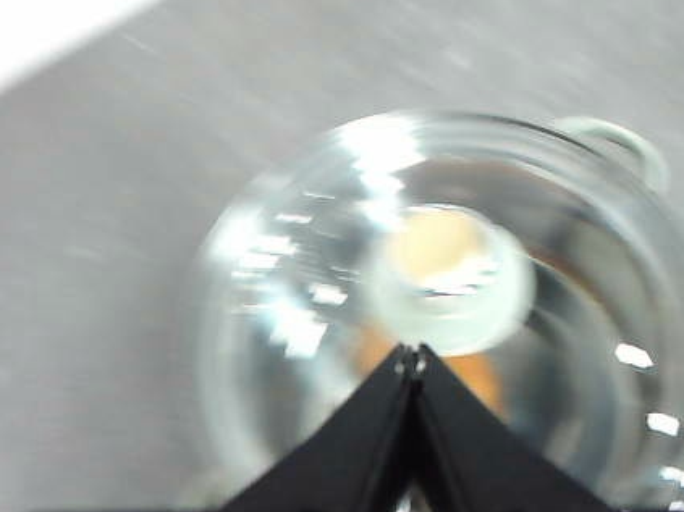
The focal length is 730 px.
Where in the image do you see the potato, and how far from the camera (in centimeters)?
(442, 252), 29.1 centimeters

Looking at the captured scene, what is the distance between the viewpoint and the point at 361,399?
10.7 cm

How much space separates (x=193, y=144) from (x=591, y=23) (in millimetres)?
352

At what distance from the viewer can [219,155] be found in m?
0.606

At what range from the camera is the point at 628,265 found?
1.207 ft

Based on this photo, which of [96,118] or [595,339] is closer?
[595,339]

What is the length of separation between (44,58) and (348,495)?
2.350 ft

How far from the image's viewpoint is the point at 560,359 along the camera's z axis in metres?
0.439

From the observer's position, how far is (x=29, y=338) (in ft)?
1.790

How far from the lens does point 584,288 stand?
41.1cm

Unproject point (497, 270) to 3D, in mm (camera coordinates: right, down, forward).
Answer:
(62, 6, 288)

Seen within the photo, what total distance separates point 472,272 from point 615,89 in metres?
0.356

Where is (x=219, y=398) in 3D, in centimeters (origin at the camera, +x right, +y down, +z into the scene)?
(-5.5, 6.4, 34.2)

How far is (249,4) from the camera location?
27.42 inches

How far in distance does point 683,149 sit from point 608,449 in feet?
0.825

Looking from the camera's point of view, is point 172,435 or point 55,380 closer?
point 172,435

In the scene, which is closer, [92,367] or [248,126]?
[92,367]

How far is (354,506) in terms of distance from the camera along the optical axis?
0.080 metres
